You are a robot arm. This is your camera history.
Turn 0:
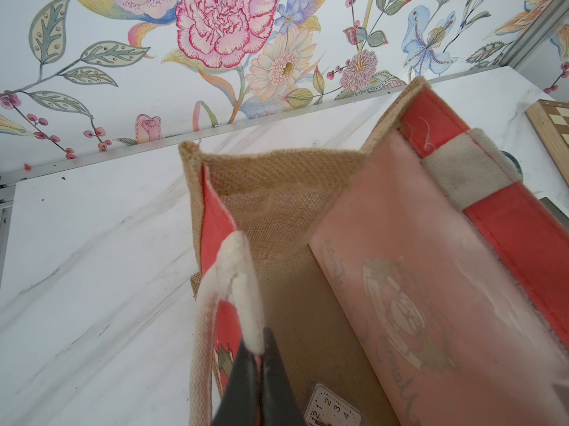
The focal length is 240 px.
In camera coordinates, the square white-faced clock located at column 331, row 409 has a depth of 0.263 meters.
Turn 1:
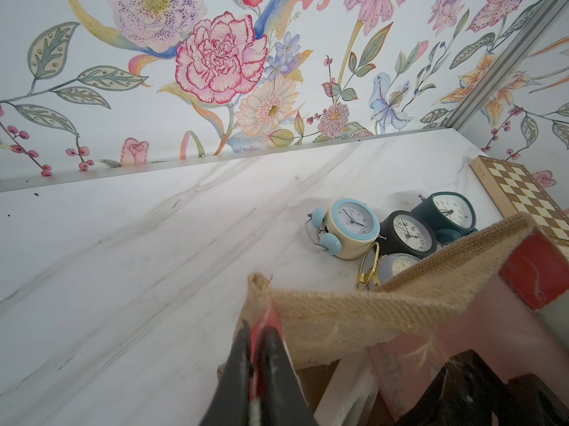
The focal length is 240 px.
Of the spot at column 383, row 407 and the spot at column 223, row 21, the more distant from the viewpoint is the spot at column 223, row 21.
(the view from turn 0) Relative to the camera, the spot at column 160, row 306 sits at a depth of 0.294 meters.
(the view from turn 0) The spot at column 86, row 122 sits 0.347 meters from the camera.
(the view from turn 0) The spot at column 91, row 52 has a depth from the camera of 0.286 meters.
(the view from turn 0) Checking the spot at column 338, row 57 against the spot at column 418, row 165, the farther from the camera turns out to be the spot at column 338, row 57.
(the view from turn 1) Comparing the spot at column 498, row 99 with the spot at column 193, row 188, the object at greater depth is the spot at column 498, row 99.
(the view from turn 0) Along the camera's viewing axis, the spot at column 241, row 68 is 0.395 meters out.
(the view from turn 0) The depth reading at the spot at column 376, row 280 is 0.250 meters.
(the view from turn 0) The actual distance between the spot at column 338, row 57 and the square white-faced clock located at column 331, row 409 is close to 0.522 meters.
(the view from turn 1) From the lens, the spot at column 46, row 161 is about 0.344 meters away.
